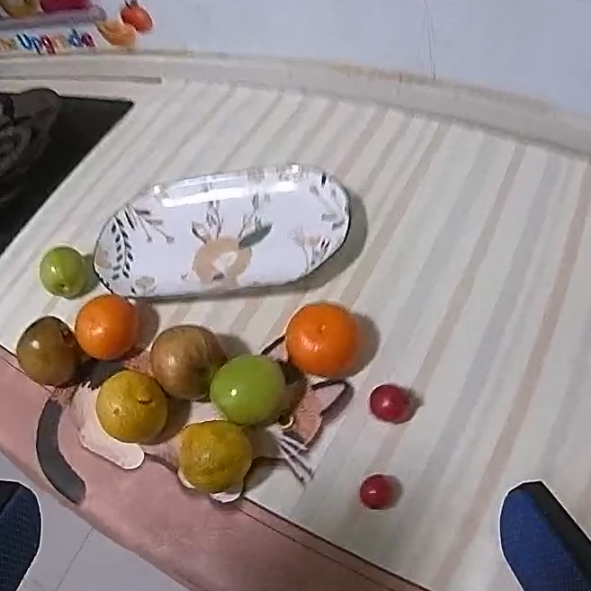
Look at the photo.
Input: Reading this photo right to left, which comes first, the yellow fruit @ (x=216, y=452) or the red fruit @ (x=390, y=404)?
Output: The red fruit.
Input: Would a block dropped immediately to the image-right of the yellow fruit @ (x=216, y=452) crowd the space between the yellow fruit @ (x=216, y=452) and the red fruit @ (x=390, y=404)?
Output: Yes.
